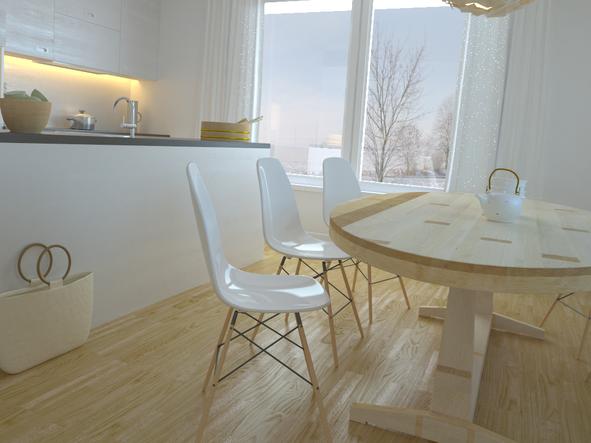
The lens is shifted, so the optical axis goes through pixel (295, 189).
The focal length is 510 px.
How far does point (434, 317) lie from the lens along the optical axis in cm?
303

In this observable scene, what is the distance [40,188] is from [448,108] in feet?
11.6

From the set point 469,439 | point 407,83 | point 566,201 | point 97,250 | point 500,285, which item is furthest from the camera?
point 407,83

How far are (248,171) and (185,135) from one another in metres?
2.10

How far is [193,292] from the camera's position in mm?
3213

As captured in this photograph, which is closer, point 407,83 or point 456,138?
point 456,138

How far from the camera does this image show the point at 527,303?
11.3 feet

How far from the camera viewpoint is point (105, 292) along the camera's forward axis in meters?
2.59

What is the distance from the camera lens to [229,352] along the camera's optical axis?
236cm

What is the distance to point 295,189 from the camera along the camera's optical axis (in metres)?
5.11

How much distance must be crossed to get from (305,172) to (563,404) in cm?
345

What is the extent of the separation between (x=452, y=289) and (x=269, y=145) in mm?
2575

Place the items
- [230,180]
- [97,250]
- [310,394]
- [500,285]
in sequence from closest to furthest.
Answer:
[500,285], [310,394], [97,250], [230,180]

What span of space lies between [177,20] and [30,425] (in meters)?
4.75

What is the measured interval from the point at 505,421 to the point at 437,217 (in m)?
0.80

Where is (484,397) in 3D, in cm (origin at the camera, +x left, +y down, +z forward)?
(-77, 85, 209)

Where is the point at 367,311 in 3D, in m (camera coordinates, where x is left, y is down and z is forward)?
(-0.43, 0.73, 3.06)

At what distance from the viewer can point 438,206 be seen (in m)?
2.43

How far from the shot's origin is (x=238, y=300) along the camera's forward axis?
5.52 feet

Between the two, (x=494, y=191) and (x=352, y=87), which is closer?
(x=494, y=191)

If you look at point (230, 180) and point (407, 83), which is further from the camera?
point (407, 83)

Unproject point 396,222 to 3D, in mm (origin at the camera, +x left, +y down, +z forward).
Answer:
(-358, 120, 1814)

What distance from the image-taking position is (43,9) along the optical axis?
4.37m
